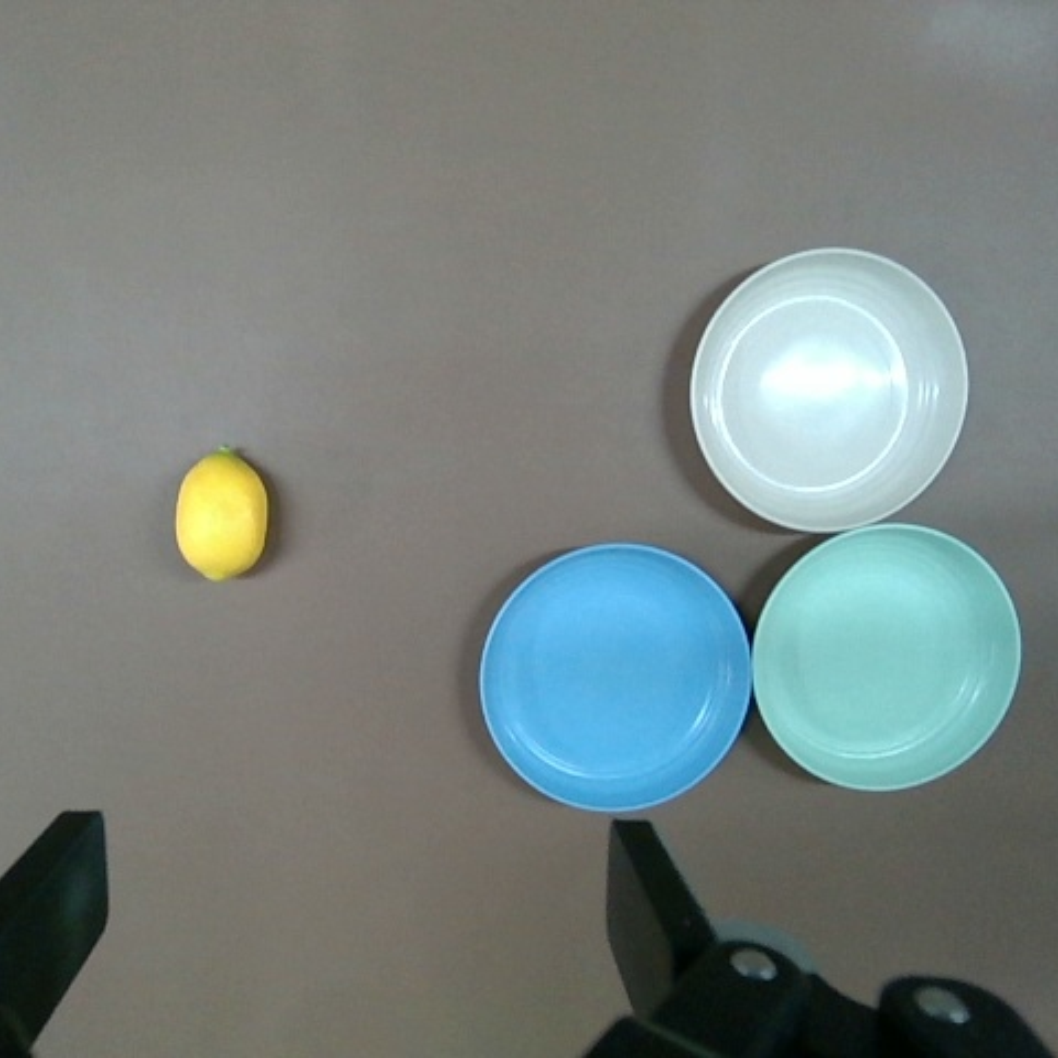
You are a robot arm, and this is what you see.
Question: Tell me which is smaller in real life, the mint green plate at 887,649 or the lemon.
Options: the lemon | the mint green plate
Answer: the lemon

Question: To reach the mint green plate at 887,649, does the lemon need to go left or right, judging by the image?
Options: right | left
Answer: right

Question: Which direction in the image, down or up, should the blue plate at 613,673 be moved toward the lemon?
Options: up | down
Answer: up

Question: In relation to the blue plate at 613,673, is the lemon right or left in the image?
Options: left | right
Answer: left

